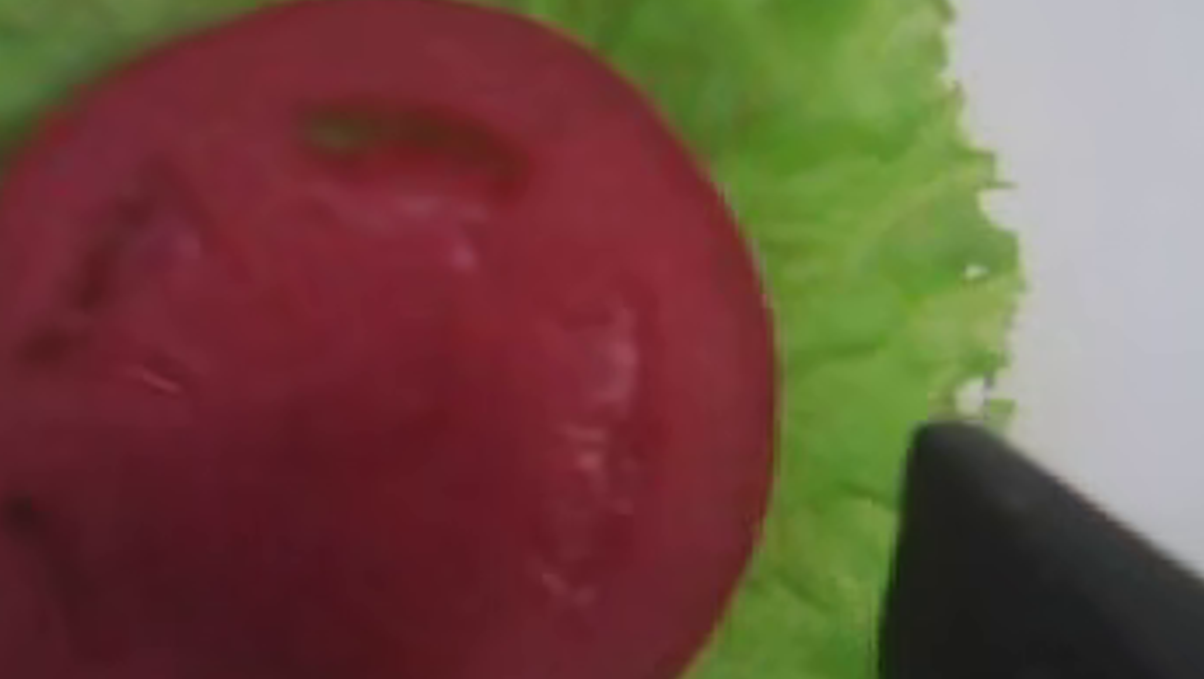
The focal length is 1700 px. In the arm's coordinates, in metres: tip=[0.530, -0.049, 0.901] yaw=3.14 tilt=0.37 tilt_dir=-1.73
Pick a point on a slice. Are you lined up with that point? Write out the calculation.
Slice: at (341, 372)
Going straight down, the gripper lands at: (406, 479)
Offset right in the image ≈ -0.006 m
Offset up in the image ≈ 0.009 m
Image right, in the arm's axes = (cos(yaw), sin(yaw)) = (cos(3.14), sin(3.14)) = (-1.000, 0.002)
Image up, in the arm's axes = (-sin(yaw), cos(yaw)) = (-0.002, -1.000)
Move = offset right · image right + offset up · image up = -0.006 · (-1.000, 0.002) + 0.009 · (-0.002, -1.000) = (0.006, -0.009) m
Goal = tip + move = (0.530, -0.049) + (0.006, -0.009) = (0.536, -0.058) m
Distance to move = √(0.006² + (-0.009)²) = 0.011 m
Lined up (within 0.02 m)? 0.011 < 0.02, so yes
